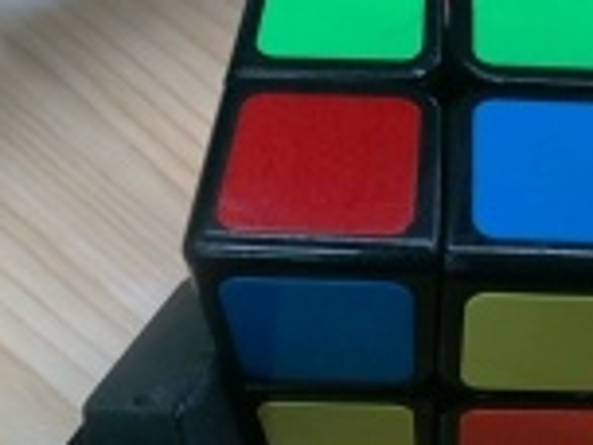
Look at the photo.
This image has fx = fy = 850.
**Estimate how far point x=251, y=361 lies from point x=353, y=44 in the physical scene. Use centimeters. Just the number.**
2.7

**is point x=587, y=404 further away than 3.6 centimeters from cam**
Yes.

**please estimate depth for point x=524, y=165
Use centimeters. Just the number.**
6.1

**which one closer to camera, point x=251, y=361 or point x=142, y=76?**
point x=251, y=361

**Where along the depth axis is point x=353, y=44, counting from the camera, in centimeters? Just the number.**
7.0

